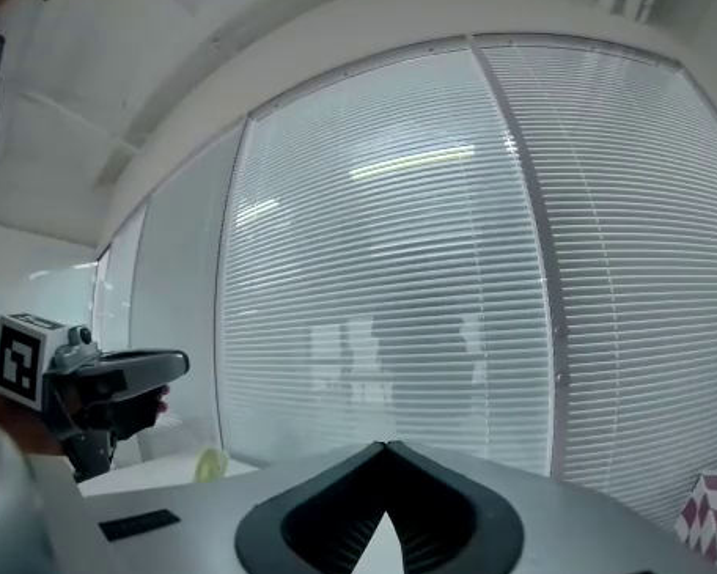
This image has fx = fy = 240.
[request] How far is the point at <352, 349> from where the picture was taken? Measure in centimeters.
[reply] 60
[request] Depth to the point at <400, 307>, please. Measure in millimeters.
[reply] 570
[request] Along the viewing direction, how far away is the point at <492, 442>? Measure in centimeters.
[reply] 41
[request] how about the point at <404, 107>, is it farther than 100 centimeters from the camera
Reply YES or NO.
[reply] NO.
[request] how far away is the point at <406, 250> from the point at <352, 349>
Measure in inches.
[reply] 11
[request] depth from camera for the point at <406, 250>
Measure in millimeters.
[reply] 591
